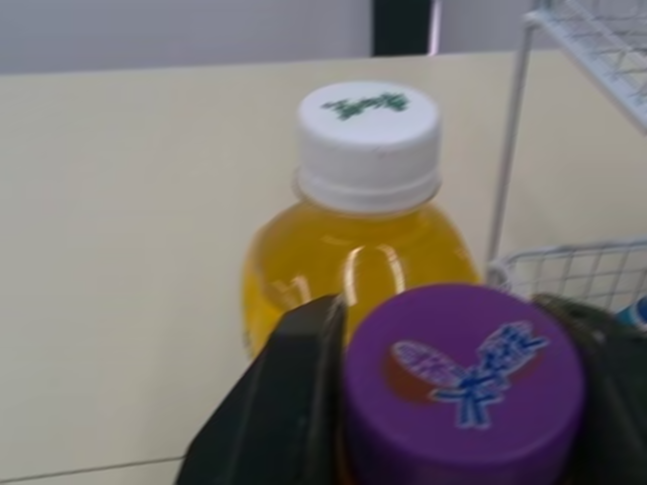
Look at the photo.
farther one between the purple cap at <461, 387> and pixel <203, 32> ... pixel <203, 32>
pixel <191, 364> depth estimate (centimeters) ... 27.4
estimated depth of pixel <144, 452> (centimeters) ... 24.0
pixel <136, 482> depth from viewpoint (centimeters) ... 23.0
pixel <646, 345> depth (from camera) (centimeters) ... 7.1
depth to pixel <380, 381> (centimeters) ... 6.9
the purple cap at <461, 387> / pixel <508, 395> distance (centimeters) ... 0.5
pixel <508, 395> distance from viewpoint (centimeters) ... 6.6
